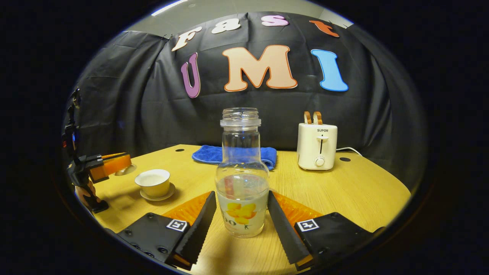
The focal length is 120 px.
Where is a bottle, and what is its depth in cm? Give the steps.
Location: (242, 173)
Opposite edges: (216, 172), (269, 173)
Size in the image = √((269 − 216)² + (173 − 172)²) = 53 px
True size ≈ 5.2 cm
Depth = focal length × true size ÷ size in the image = 120 × 5.2 ÷ 53 = 11.8 cm
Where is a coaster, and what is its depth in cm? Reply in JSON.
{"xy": [172, 188], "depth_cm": 22.6}
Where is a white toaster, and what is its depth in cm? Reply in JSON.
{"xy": [318, 136], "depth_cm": 30.6}
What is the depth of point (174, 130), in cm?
74.8
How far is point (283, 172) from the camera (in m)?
0.357
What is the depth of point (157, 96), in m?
0.752
